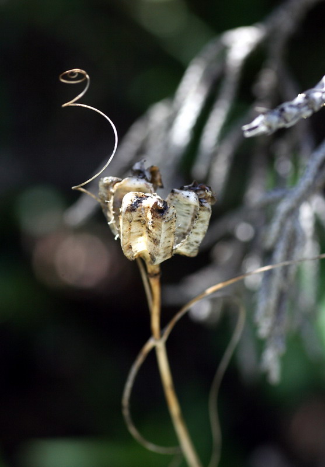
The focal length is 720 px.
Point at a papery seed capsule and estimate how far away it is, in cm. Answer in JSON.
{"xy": [197, 220], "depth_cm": 13.8}
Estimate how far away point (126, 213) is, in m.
0.132
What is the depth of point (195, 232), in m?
0.138
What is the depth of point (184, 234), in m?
0.142
